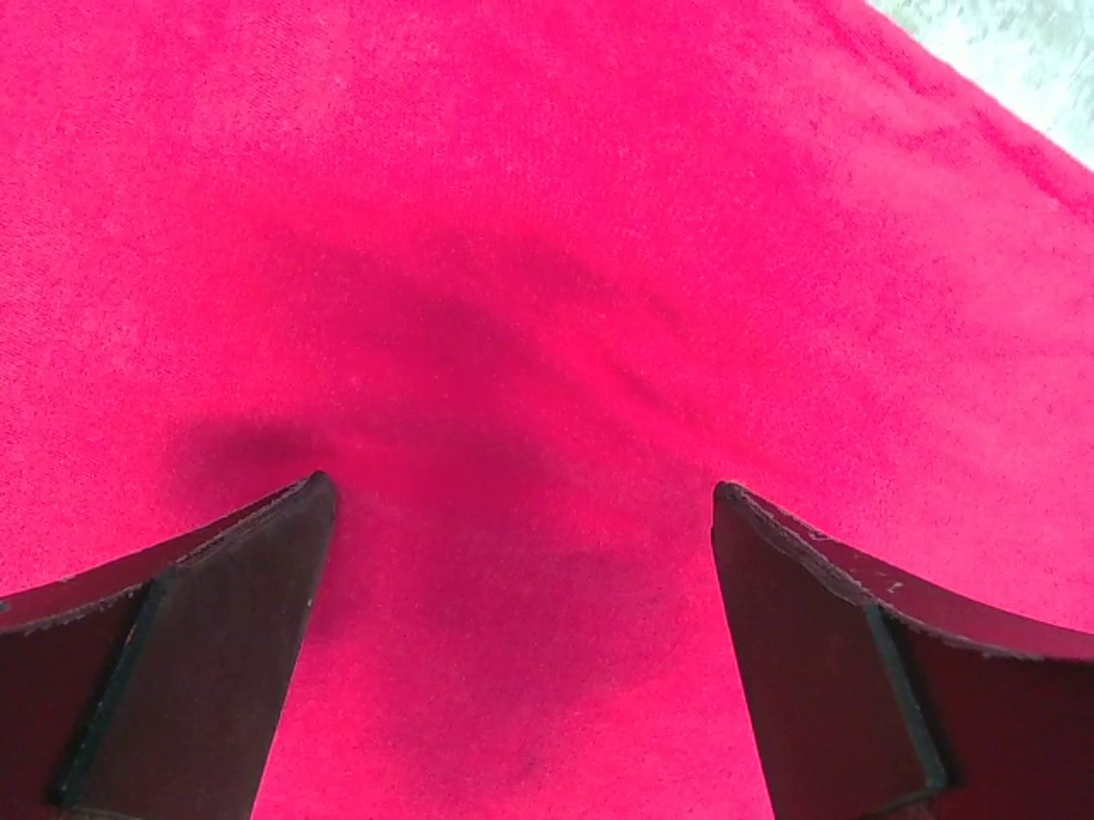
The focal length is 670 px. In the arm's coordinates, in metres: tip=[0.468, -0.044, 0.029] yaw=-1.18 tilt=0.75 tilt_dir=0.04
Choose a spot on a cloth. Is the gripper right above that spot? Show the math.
Cloth: at (534, 269)
Where the gripper would land: (503, 477)
Gap right in the image ≈ 0.006 m
Gap up in the image ≈ 0.049 m
Image right, in the arm's axes = (cos(yaw), sin(yaw)) = (cos(-1.18), sin(-1.18)) = (0.381, -0.925)
Image up, in the arm's axes = (-sin(yaw), cos(yaw)) = (0.925, 0.381)
Move = gap right · image right + gap up · image up = 0.006 · (0.381, -0.925) + 0.049 · (0.925, 0.381) = (0.048, 0.013) m
Target = tip + move = (0.468, -0.044) + (0.048, 0.013) = (0.516, -0.031) m
Distance to move = √(0.048² + 0.013²) = 0.050 m
Lined up (within 0.02 m)? 0.050 ≥ 0.02, so no
